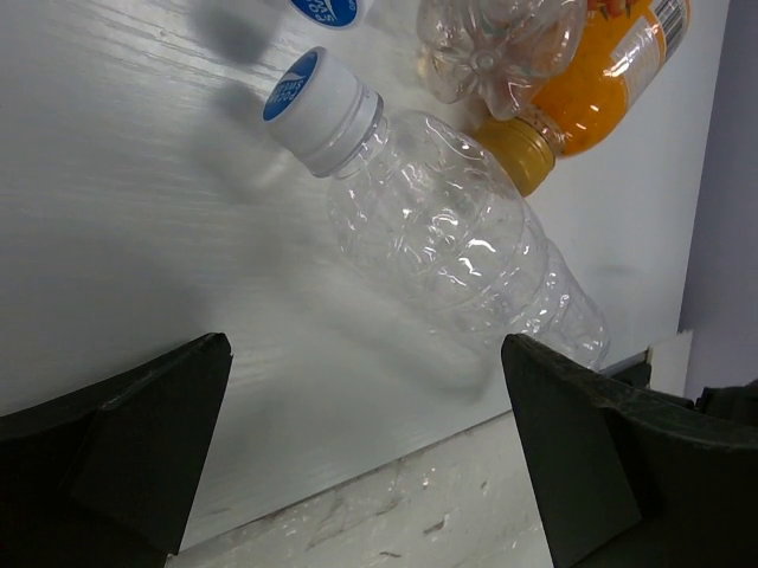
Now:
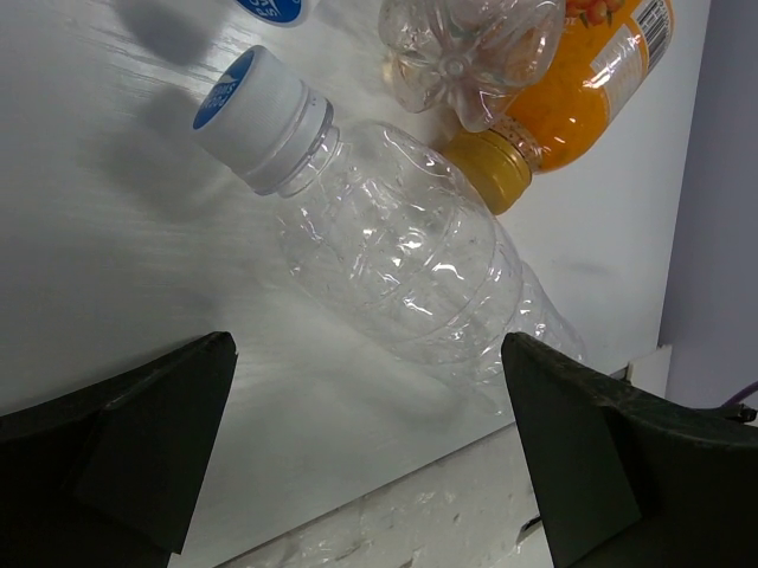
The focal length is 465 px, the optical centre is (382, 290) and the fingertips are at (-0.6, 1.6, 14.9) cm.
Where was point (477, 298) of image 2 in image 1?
[508, 269]
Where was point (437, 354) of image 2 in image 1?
[470, 322]
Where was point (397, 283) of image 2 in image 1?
[434, 256]
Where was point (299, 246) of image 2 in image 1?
[347, 224]
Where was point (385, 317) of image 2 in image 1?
[423, 287]
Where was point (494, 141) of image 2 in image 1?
[520, 128]
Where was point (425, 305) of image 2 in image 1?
[460, 277]
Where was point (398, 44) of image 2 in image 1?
[434, 41]
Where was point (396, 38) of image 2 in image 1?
[432, 36]
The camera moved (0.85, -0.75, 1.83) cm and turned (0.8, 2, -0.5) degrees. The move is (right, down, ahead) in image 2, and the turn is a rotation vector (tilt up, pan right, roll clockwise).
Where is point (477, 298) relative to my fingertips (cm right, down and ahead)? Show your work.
In image 1: (508, 269)
Lens distortion: small, but the parallax is too slight for a reliable depth
Depth ~ 15.2 cm
Right of the camera = (x - centre x) * depth / focal length = (477 - 382) * 15.2 / 465 = 3.1 cm
Down from the camera = (y - centre y) * depth / focal length = (298 - 290) * 15.2 / 465 = 0.3 cm
Offset = (right, down, depth) - fingertips = (3.1, 0.3, 15.2) - (-0.6, 1.6, 14.9) = (3.7, -1.3, 0.3) cm
Between the fingers? maybe
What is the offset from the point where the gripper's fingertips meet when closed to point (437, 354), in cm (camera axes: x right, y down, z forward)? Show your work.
In image 1: (470, 322)
Lens distortion: small
With the camera's turn undone = (470, 322) rotated by (-0.8, -2, 0.5) degrees = (453, 329)
Parallax in y = 329 - 354 = -25 px
Pixels from centre = 329 - 290 = 39 px
Depth = (focal length * move down - pixels from centre * move ahead) / parallax = (465 * (-0.75) - 39 * 1.83) / (-25) = (-348.75 - 71.37) / (-25) = -420.12 / (-25) = 16.8 cm
Right of the camera = (x - centre x) * depth / focal length = (437 - 382) * 16.8 / 465 = 2.0 cm
Down from the camera = (y - centre y) * depth / focal length = (354 - 290) * 16.8 / 465 = 2.3 cm
Offset = (right, down, depth) - fingertips = (2.0, 2.3, 16.8) - (-0.6, 1.6, 14.9) = (2.6, 0.7, 1.9) cm
Between the fingers? no
